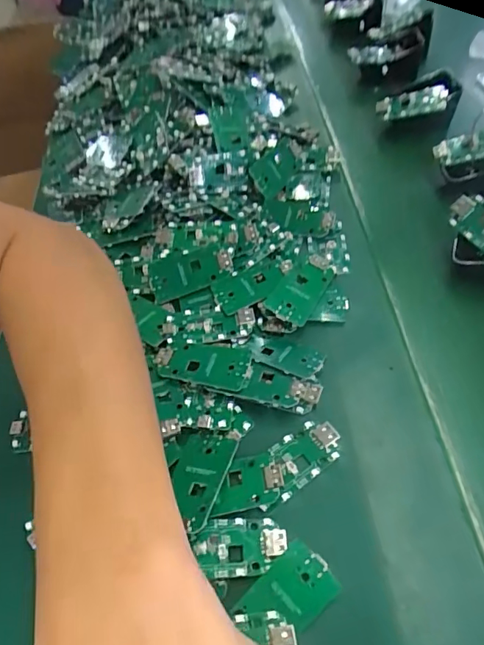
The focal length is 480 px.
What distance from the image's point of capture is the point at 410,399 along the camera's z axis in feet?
0.99

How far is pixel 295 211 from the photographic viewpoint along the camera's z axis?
0.40 m

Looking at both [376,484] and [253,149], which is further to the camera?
[253,149]

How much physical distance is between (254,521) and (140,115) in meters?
0.36

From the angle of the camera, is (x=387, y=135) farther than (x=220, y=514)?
Yes

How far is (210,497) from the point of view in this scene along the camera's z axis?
26.4cm

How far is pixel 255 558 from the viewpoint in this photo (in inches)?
9.84

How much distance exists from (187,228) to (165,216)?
0.082ft

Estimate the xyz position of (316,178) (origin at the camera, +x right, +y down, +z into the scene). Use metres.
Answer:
(0.066, -0.126, 0.430)

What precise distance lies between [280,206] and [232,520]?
254 millimetres

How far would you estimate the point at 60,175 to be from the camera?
487 millimetres

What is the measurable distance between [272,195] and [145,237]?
0.373ft

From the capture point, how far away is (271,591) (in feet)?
0.78

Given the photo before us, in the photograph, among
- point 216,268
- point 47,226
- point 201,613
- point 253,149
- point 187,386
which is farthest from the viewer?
point 253,149

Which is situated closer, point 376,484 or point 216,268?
point 376,484

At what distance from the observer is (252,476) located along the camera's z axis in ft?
0.91

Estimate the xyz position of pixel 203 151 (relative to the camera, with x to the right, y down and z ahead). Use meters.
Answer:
(-0.033, -0.146, 0.420)

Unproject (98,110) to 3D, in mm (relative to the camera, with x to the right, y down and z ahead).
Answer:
(-152, -225, 525)

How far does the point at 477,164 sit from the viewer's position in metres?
0.40

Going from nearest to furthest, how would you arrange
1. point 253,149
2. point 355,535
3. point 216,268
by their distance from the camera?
1. point 355,535
2. point 216,268
3. point 253,149

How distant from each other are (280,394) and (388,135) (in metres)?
0.31

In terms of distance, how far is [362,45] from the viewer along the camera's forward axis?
0.55 metres

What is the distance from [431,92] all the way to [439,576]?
42.1 cm
